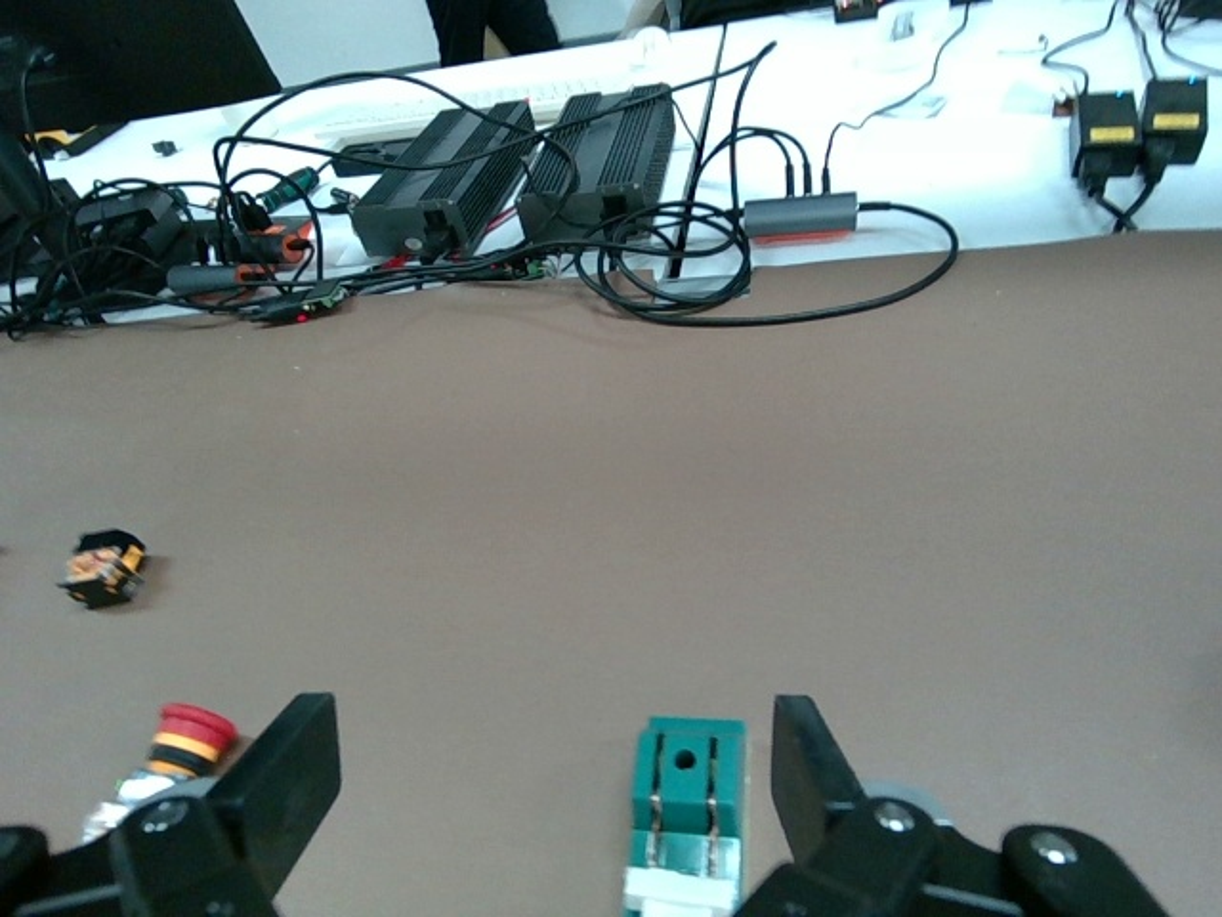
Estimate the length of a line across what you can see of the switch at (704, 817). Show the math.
True size ≈ 4.4 cm
Endpoints: (632, 816), (745, 818)
Apparent size = √((745 − 632)² + (818 − 816)²) = 113 px
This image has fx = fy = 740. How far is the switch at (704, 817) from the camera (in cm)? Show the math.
Depth = focal length × true size ÷ apparent size = 740 × 4.4 ÷ 113 = 28.8 cm
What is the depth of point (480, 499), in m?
0.486
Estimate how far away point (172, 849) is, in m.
0.100
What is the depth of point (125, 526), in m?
0.538
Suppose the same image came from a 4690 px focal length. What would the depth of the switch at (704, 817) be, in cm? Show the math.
Depth = focal length × true size ÷ apparent size = 4690 × 4.4 ÷ 113 = 182.6 cm
